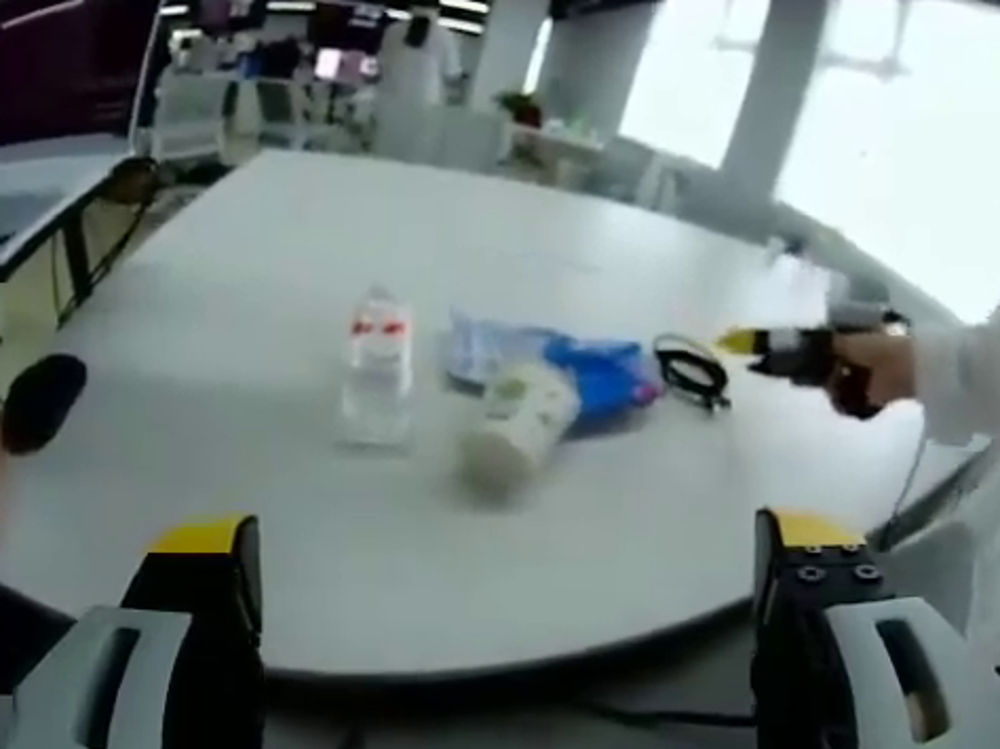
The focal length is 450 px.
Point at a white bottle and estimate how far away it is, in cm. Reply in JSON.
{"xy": [374, 420], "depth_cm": 32.8}
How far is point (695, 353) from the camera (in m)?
0.54
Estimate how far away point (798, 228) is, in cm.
234.6
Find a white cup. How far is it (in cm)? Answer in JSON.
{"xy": [528, 410], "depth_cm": 30.2}
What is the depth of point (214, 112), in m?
2.20
